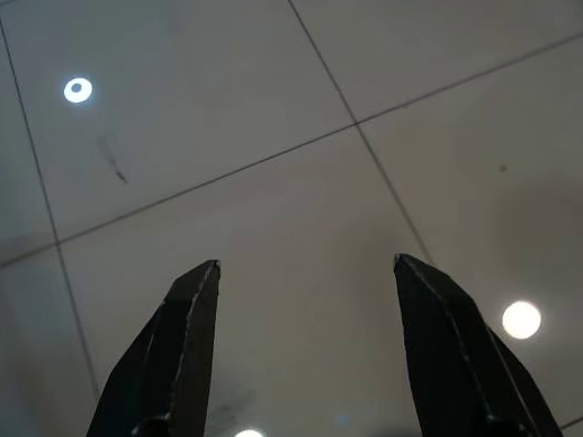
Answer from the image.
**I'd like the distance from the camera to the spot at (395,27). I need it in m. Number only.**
0.905

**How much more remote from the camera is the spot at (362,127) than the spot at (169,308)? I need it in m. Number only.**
0.765

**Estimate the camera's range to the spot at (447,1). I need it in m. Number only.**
0.918

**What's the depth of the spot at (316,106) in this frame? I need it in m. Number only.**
0.863

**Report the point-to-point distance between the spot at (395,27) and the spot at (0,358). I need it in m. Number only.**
0.932

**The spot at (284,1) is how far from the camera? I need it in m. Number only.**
0.927

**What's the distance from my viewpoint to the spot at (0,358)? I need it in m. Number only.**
0.761

